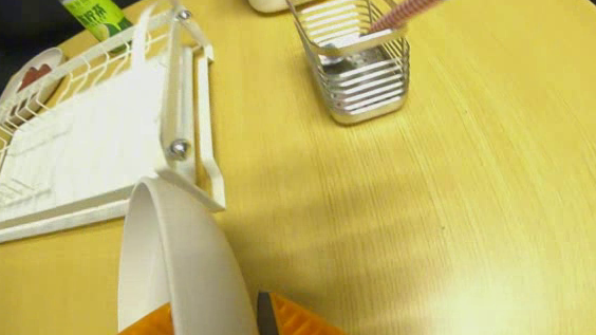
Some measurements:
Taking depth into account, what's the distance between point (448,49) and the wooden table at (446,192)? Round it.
Around 16 cm.
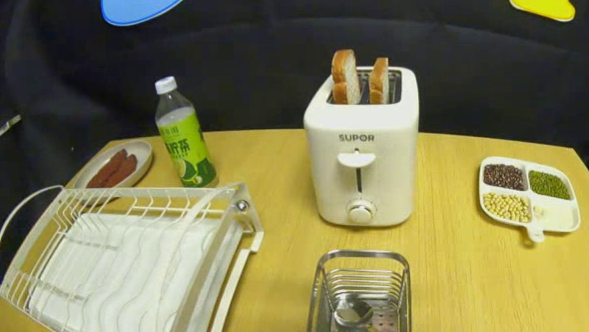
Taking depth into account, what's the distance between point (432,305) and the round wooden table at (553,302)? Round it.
Around 13 cm.
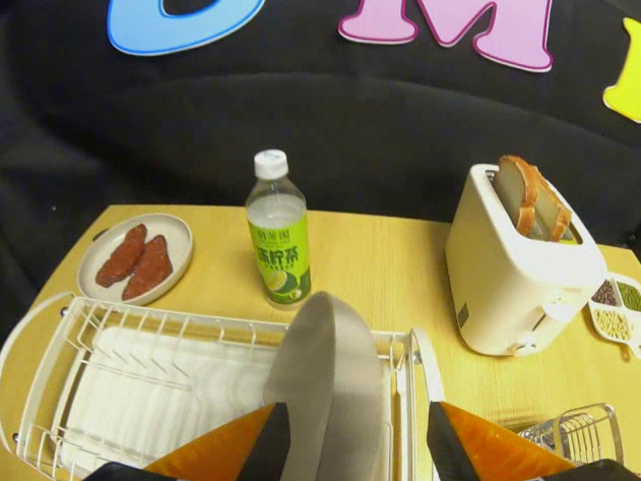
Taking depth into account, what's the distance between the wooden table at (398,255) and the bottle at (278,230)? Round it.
Around 21 cm.
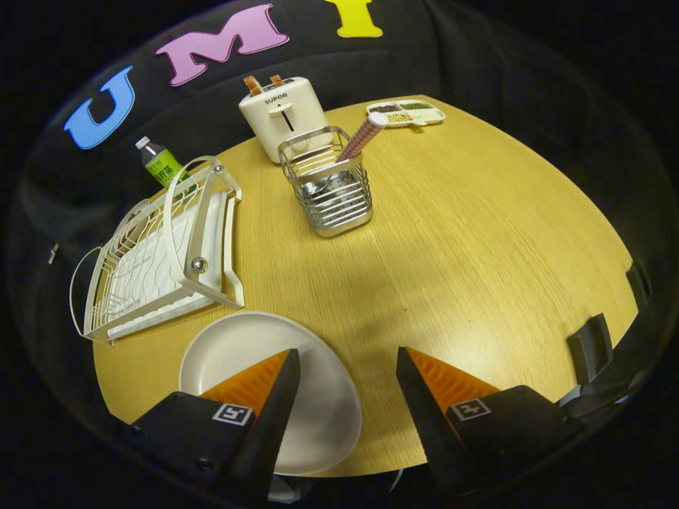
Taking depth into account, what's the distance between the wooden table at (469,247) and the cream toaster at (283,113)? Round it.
Around 31 cm.
